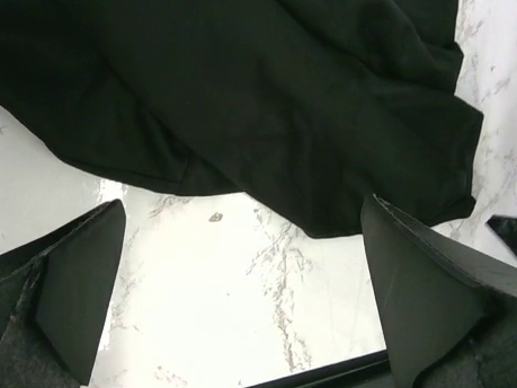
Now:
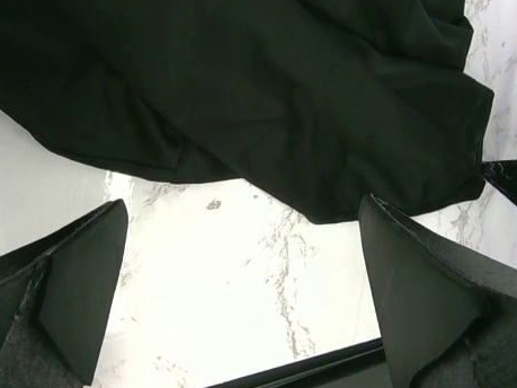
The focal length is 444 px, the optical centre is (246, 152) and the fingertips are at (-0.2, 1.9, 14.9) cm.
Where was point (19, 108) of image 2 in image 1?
[36, 120]
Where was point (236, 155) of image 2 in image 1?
[238, 169]
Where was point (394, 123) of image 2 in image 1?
[389, 142]
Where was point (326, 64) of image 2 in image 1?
[325, 84]
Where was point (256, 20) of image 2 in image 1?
[260, 41]
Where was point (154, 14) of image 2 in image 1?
[166, 33]
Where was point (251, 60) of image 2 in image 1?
[255, 79]
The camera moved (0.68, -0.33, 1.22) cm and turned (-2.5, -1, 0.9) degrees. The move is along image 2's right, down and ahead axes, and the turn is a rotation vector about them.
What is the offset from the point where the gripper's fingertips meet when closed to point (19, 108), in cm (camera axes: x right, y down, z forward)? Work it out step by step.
Match in image 1: (36, 120)
Lens distortion: small
Corrected for the turn = (36, 120) rotated by (2.5, 1, -0.9) degrees = (44, 104)
Parallax in x = 44 − 19 = 25 px
Pixels from centre = 44 − 246 = -202 px
Depth = (focal length × move right − pixels from centre × move ahead) / parallax = (444 × 0.68 − (-202) × 1.22) / 25 = (301.92 − (-246.44)) / 25 = 548.36 / 25 = 21.9 cm
Right of the camera = (x − centre x) × depth / focal length = (19 − 246) × 21.9 / 444 = -11.2 cm
Down from the camera = (y − centre y) × depth / focal length = (108 − 152) × 21.9 / 444 = -2.2 cm
Offset = (right, down, depth) − fingertips = (-11.2, -2.2, 21.9) − (-0.2, 1.9, 14.9) = (-11.0, -4.1, 7.0) cm
Would closing now pinch that exact spot? no
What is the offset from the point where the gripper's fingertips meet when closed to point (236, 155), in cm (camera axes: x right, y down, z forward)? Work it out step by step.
Match in image 1: (238, 169)
Lens distortion: small
Corrected for the turn = (238, 169) rotated by (2.5, 1, -0.9) degrees = (246, 150)
Parallax in x = 246 − 236 = 10 px
Pixels from centre = 246 − 246 = 0 px
Depth = (focal length × move right − pixels from centre × move ahead) / parallax = (444 × 0.68 − 0 × 1.22) / 10 = (301.92 − 0) / 10 = 301.92 / 10 = 30.2 cm
Right of the camera = (x − centre x) × depth / focal length = (236 − 246) × 30.2 / 444 = -0.7 cm
Down from the camera = (y − centre y) × depth / focal length = (155 − 152) × 30.2 / 444 = 0.2 cm
Offset = (right, down, depth) − fingertips = (-0.7, 0.2, 30.2) − (-0.2, 1.9, 14.9) = (-0.5, -1.7, 15.3) cm
Would closing now pinch that exact spot? no
